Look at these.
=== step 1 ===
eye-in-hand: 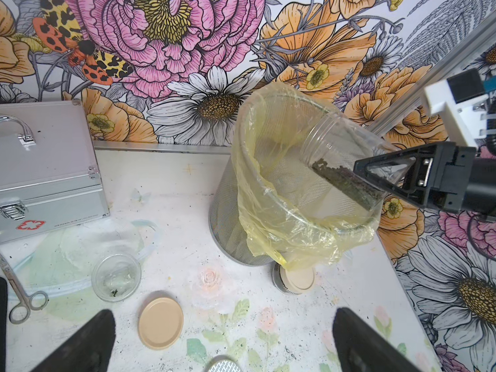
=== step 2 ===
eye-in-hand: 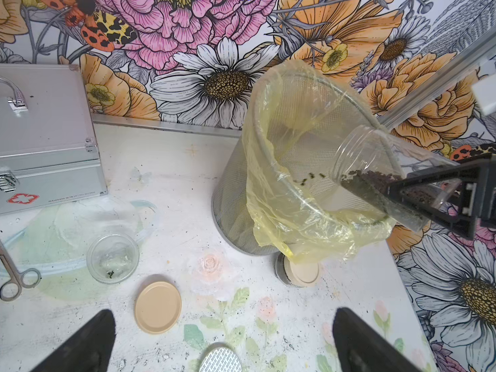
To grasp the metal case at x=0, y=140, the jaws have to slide left.
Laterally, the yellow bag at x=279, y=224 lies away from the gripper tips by 0.07 m right.
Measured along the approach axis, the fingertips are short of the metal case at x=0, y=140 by 0.23 m.
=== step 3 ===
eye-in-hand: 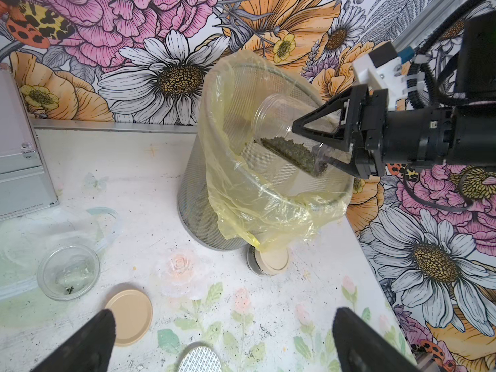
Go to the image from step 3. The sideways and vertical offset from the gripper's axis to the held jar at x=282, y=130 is 0.09 m right and 0.01 m up.
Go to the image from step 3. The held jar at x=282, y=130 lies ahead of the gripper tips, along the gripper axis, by 0.30 m.
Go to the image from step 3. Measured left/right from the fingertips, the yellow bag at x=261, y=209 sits 0.04 m right.
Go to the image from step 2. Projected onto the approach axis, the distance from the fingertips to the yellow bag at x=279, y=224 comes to 0.19 m.
